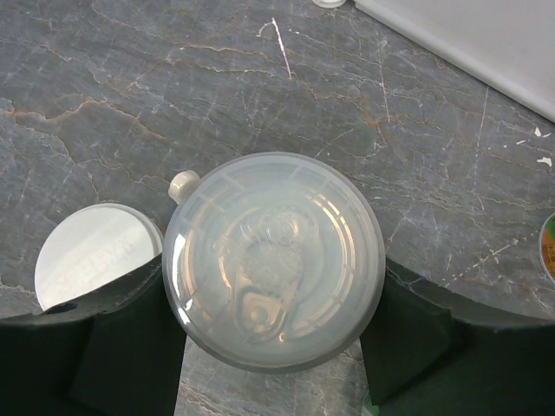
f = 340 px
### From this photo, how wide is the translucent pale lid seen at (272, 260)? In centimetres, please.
around 6.6 centimetres

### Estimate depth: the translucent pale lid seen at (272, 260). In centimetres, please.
around 9.7 centimetres

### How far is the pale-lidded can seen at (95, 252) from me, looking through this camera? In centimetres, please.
around 17.0 centimetres

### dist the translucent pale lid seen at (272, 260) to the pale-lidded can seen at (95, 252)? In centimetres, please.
around 11.6 centimetres

